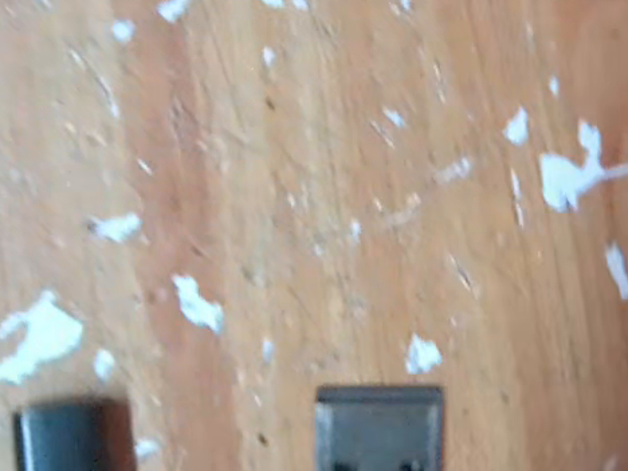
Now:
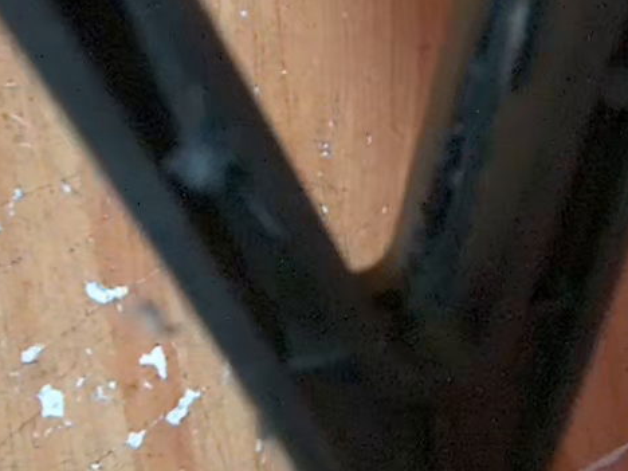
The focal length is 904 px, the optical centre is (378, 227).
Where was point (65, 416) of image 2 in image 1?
out of view
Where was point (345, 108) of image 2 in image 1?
out of view
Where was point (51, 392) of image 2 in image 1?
out of view
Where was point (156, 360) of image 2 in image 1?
out of view
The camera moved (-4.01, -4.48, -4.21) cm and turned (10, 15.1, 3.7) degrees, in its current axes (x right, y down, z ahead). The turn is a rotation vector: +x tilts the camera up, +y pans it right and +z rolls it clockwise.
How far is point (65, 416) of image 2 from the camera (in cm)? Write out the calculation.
Match in image 1: out of view, so can't triangulate
Estimated depth ≈ 19.4 cm
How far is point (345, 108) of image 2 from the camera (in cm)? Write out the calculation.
Match in image 1: out of view, so can't triangulate
Estimated depth ≈ 23.0 cm
